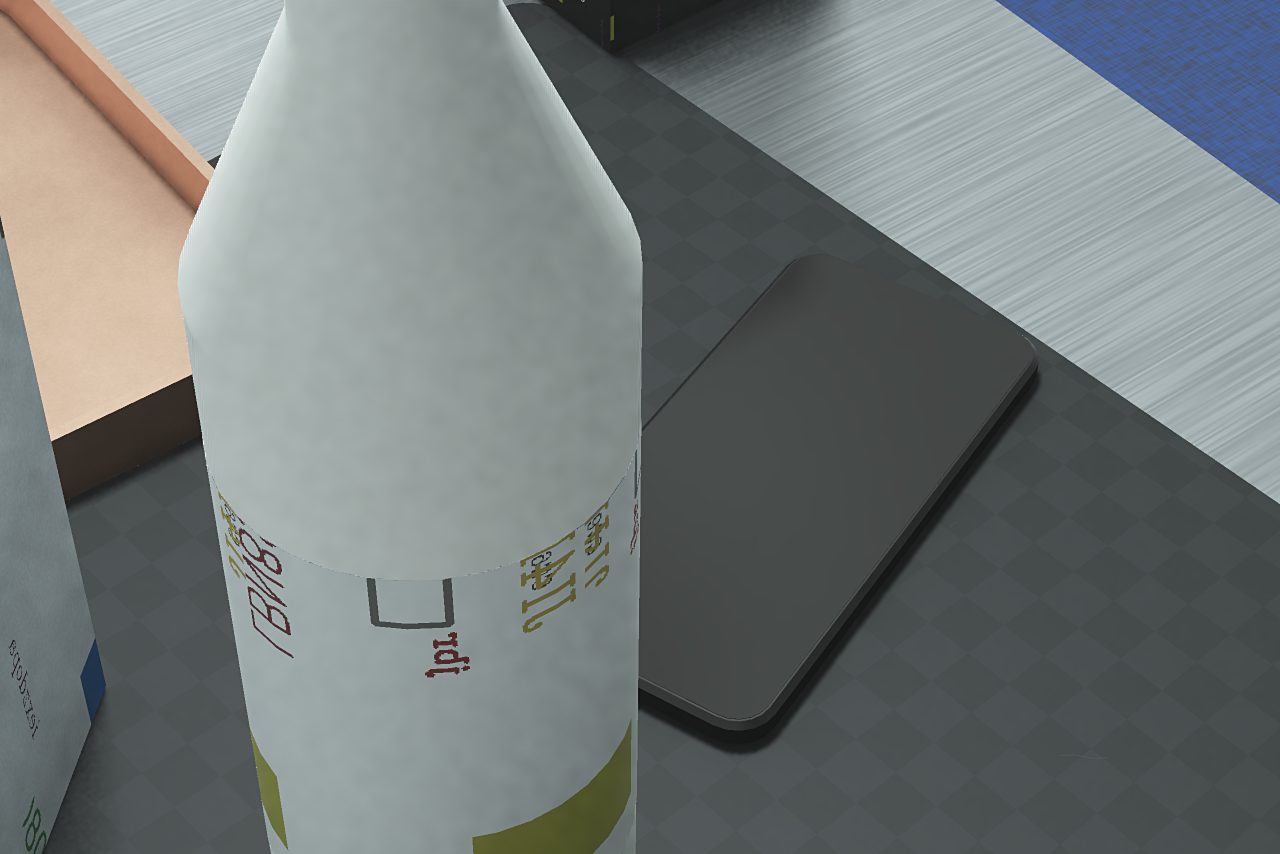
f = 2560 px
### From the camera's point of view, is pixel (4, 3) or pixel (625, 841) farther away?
Pixel (4, 3) is the more distant one.

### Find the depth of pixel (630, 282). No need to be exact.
Somewhere near 16 in.

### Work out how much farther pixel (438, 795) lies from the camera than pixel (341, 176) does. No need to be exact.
Estimated 3 in.

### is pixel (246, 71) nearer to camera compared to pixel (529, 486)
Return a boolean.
False

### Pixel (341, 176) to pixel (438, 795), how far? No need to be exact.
5 in

